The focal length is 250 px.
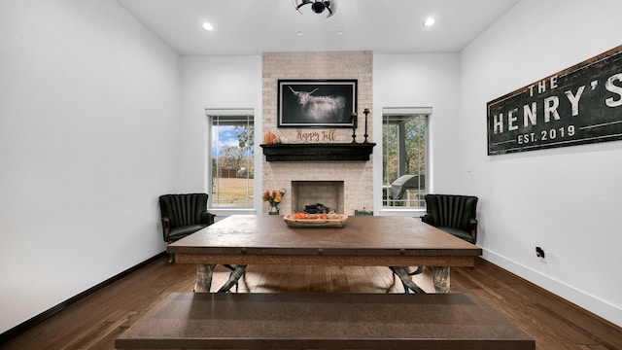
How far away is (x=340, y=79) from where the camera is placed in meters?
4.16

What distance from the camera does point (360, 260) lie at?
1352 mm

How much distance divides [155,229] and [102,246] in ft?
2.90

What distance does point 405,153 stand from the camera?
433cm

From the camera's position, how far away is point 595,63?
210cm

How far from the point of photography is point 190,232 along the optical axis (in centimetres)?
337

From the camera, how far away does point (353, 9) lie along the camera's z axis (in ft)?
9.91

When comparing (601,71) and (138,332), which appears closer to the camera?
(138,332)

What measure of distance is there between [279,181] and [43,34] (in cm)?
298

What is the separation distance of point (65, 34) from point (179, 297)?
259 centimetres

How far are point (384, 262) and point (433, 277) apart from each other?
468 millimetres

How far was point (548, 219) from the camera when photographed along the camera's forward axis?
2.55 m

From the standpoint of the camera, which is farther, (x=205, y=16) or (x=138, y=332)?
(x=205, y=16)

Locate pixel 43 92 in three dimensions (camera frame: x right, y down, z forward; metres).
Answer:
(-2.20, -0.67, 2.08)

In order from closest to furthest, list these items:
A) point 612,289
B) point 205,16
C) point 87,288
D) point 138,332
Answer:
point 138,332
point 612,289
point 87,288
point 205,16

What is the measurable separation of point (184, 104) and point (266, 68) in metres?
1.50

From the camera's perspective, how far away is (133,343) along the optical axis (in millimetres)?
1046

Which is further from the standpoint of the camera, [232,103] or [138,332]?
[232,103]

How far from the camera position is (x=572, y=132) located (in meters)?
2.28

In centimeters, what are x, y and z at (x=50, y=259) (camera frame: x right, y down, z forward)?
(-217, 70, 211)

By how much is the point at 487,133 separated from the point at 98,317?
467cm

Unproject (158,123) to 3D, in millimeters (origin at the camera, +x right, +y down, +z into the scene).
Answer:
(-2190, -735, 3645)

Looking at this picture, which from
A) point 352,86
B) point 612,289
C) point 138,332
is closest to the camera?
point 138,332
